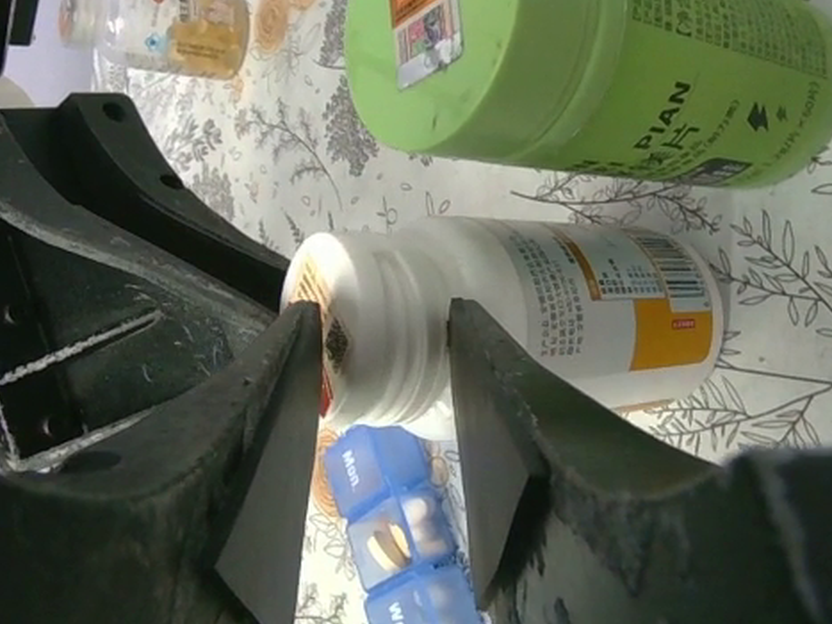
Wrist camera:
Q1. Is 3 cm more than the distance from the fingertips to the green bottle at 562,45?
A1. No.

Q2. Distance the end effector must still advance to come level with the white bottle at 599,293? Measure in centimetres. Leave out the unit.
A2. 1.8

Q3. If the gripper were to line up with the white bottle at 599,293, would it shift left or right?
A3. right

